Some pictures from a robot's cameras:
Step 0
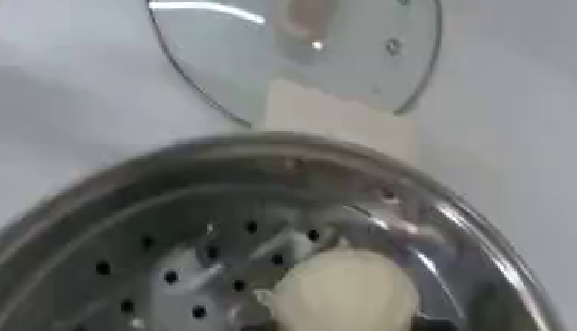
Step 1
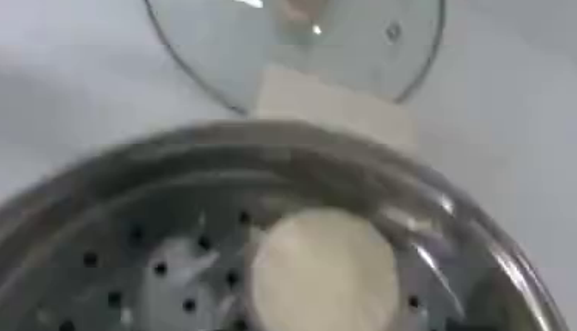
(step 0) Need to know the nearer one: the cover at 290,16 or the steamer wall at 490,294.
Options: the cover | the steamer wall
the steamer wall
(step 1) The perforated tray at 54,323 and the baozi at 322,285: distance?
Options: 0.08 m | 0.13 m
0.13 m
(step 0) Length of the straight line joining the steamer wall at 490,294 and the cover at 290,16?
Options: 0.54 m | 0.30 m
0.30 m
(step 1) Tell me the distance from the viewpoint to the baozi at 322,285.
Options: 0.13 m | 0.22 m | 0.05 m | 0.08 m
0.22 m
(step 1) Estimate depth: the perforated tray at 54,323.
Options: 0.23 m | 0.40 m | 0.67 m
0.23 m
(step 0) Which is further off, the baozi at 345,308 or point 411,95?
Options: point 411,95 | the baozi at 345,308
point 411,95
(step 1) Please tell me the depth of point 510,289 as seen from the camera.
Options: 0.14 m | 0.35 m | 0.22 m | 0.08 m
0.22 m
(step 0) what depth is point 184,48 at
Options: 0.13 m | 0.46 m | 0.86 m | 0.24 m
0.46 m
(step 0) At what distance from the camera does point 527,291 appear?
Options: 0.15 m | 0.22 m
0.22 m
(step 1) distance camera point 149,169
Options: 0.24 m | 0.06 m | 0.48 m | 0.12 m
0.24 m
